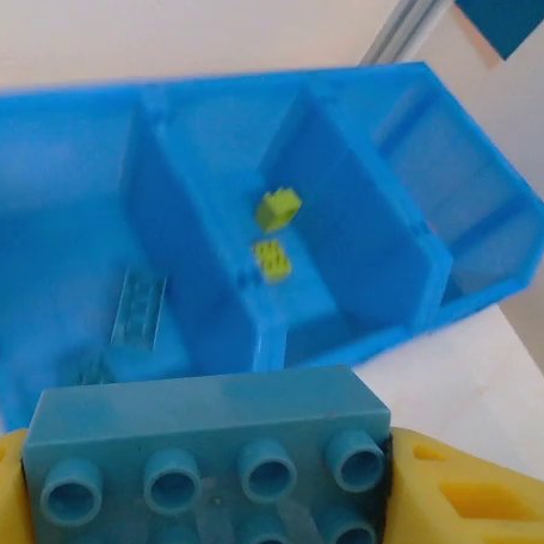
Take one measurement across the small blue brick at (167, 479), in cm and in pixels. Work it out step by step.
Physical span ≈ 5.7 cm
Opposite edges: (29, 490), (385, 462)
Apparent span = √((385 − 29)² + (490 − 462)²) = 357 px
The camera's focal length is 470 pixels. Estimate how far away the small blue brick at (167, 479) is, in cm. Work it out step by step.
Distance = focal length × physical span / apparent span = 470 × 5.7 / 357 = 7.5 cm
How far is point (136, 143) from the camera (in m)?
0.350
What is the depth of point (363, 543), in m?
0.079
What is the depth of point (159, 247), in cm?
36.4
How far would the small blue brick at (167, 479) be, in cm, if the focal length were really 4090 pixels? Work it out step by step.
Distance = focal length × physical span / apparent span = 4090 × 5.7 / 357 = 65.3 cm
